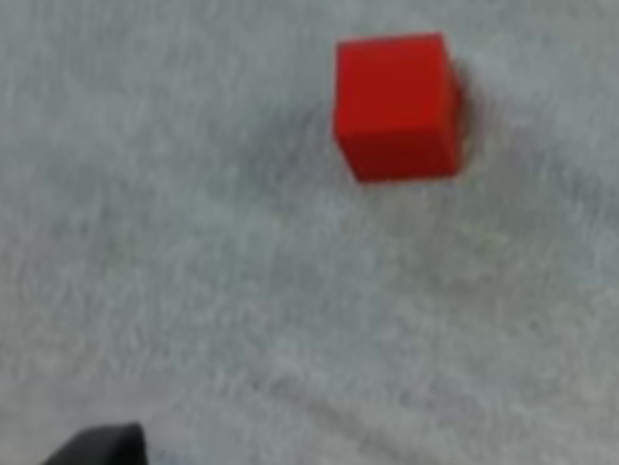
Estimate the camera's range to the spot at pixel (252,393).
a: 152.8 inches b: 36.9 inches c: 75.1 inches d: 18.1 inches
d: 18.1 inches

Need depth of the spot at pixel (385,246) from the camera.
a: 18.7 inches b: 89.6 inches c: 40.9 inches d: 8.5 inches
a: 18.7 inches

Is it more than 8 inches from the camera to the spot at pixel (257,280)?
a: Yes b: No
a: Yes

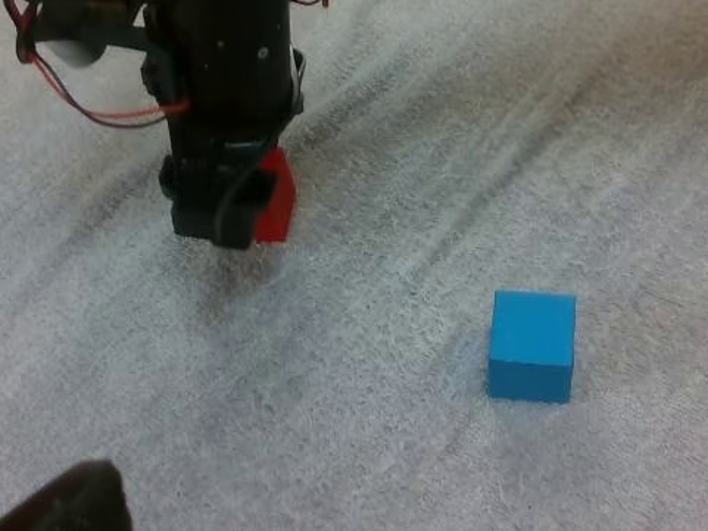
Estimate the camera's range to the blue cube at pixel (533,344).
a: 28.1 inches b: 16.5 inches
b: 16.5 inches

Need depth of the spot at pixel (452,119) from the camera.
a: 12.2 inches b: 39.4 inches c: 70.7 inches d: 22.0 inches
d: 22.0 inches

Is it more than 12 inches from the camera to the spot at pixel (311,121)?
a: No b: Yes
b: Yes

